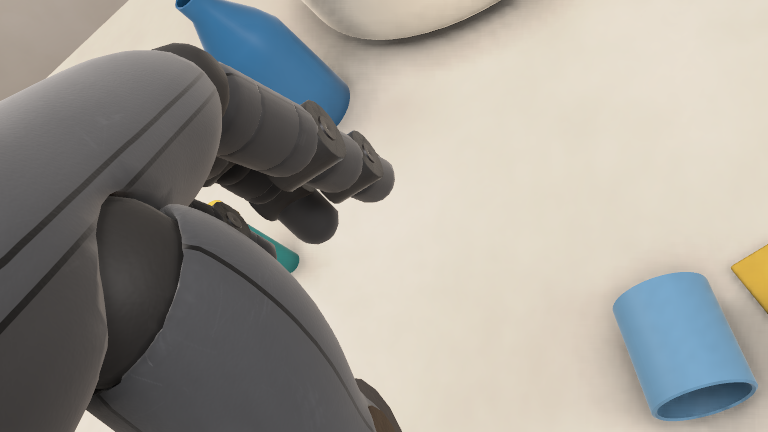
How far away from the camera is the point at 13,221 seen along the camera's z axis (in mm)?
70

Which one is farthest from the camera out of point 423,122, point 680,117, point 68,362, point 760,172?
point 423,122

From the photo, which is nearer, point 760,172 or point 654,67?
point 760,172

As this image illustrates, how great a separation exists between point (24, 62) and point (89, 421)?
2.361 metres

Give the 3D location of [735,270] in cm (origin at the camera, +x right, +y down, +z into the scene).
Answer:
(18.1, 2.8, 35.8)

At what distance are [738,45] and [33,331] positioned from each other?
1.451ft

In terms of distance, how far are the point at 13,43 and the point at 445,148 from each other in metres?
2.497

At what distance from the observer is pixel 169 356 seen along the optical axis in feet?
0.272

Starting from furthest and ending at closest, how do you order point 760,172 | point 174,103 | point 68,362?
point 760,172 → point 174,103 → point 68,362

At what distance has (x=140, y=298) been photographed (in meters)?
0.081

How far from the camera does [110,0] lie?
2.503 metres

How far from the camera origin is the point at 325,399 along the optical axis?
97 mm

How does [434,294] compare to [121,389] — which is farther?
[434,294]

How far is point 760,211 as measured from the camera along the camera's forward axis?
367 mm

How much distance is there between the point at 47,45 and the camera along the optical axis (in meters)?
2.553

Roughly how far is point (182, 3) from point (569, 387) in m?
0.380

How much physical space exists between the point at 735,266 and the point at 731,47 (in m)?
0.143

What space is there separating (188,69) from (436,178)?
1.282 feet

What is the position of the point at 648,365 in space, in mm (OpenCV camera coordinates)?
(123, 69, 323)

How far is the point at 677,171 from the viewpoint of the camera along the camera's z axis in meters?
0.403

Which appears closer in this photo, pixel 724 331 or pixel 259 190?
pixel 259 190

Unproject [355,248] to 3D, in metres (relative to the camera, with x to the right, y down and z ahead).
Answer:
(-0.021, 0.024, 0.520)

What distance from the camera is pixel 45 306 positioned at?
0.068 metres
